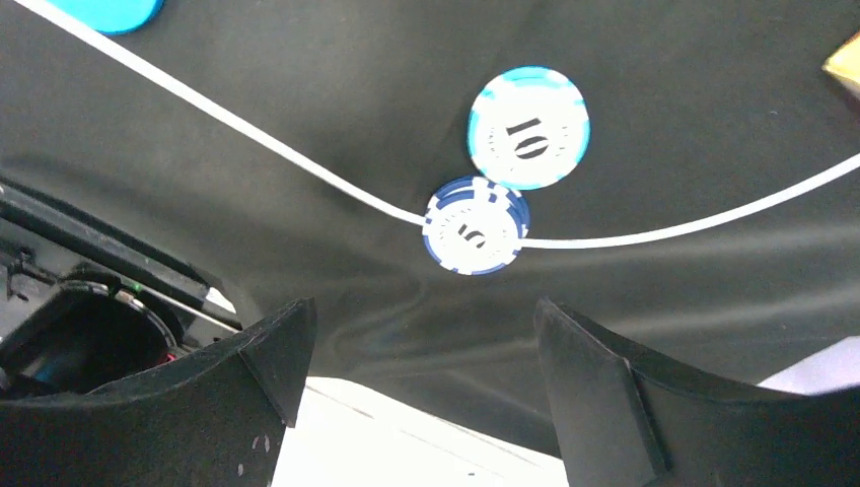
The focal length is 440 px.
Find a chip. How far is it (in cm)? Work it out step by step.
Pixel: (529, 124)
Endpoints: (528, 67), (528, 189)
Size in pixels = 189 - 67 = 122 px
Actual size ≈ 4.1 cm
Depth = focal length × actual size / size in pixels = 440 × 4.1 / 122 = 14.8 cm
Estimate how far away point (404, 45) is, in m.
0.14
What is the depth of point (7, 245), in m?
0.22
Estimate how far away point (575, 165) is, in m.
0.17
